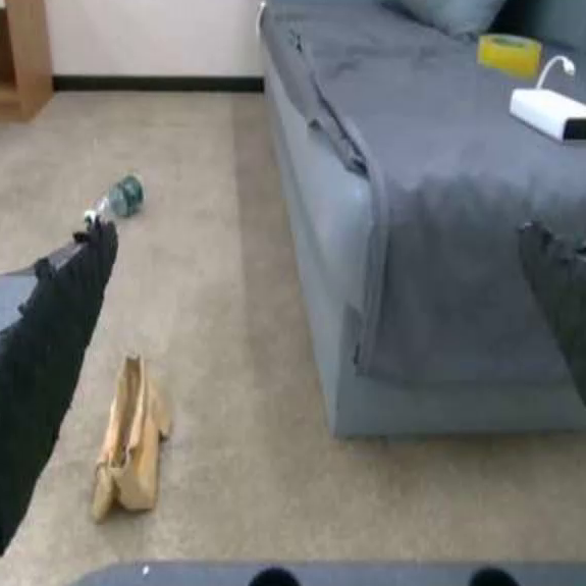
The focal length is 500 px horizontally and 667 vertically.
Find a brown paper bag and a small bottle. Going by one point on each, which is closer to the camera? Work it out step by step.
Brown paper bag: at (128, 443), depth ≈ 61.7 cm
Small bottle: at (118, 198), depth ≈ 114.4 cm
Compare the depths: 61.7 < 114.4
Answer: brown paper bag
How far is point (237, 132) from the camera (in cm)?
163.8
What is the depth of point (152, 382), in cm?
72.5
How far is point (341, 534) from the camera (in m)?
0.600
